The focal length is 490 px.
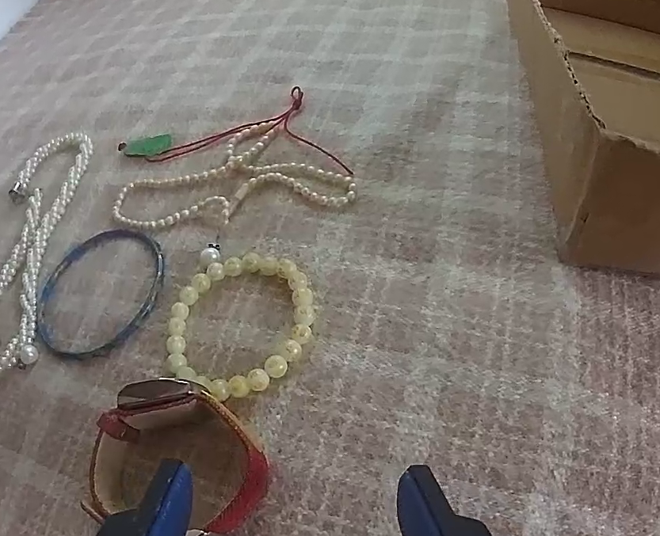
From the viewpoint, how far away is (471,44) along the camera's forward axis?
0.28 m

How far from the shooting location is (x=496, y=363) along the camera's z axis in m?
0.16

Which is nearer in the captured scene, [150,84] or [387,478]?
[387,478]

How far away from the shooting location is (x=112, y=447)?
0.16 m

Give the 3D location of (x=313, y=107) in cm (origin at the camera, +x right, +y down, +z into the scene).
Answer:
(-0.8, -8.8, 25.7)

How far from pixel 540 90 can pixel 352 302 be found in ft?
0.46

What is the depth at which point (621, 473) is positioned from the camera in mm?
129

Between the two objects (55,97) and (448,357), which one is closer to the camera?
(448,357)

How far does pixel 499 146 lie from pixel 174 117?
7.21 inches

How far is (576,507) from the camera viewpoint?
0.415ft

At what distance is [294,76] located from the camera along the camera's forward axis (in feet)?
0.93

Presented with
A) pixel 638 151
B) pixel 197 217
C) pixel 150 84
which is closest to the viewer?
pixel 638 151

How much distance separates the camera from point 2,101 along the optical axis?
35.8 cm

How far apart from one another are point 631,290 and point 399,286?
9.6 cm

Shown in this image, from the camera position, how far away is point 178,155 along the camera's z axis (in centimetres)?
25.1

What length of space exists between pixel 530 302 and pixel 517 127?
0.10 m

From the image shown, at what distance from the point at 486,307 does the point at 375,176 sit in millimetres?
81

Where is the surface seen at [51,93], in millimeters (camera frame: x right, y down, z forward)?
(-223, -153, 338)

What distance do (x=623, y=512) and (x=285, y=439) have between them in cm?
11.7

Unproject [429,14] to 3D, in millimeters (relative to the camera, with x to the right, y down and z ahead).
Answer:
(74, -187, 318)

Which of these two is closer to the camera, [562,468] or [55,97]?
[562,468]

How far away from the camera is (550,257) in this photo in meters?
0.18

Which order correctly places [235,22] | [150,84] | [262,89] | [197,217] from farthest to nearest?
1. [235,22]
2. [150,84]
3. [262,89]
4. [197,217]
